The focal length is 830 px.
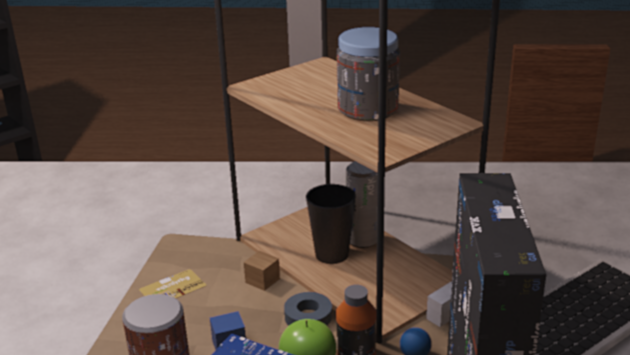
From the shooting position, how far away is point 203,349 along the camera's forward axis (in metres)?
1.124

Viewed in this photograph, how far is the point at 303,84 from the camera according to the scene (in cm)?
123.4

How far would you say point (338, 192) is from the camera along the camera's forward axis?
1282mm

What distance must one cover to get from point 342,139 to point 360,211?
0.235 m

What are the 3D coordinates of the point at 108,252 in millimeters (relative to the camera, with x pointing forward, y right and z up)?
(1346, -332, -121)

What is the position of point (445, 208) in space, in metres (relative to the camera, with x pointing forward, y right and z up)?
(1.436, 0.229, -0.054)

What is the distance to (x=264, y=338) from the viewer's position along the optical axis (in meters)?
1.140

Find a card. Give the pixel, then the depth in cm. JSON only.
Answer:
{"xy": [175, 285], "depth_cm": 125.4}

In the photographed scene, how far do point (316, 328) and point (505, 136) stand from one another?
70.40 inches

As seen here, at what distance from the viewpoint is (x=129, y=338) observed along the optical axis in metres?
1.013

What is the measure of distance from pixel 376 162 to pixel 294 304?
27.8cm

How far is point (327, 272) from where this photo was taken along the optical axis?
4.130 feet

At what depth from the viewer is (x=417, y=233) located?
136.8 centimetres

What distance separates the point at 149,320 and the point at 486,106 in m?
0.507

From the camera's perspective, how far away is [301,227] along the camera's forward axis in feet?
4.509

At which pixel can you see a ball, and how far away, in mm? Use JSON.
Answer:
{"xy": [415, 343], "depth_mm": 1065}

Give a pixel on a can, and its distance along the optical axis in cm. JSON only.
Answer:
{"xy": [155, 339], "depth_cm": 100.0}
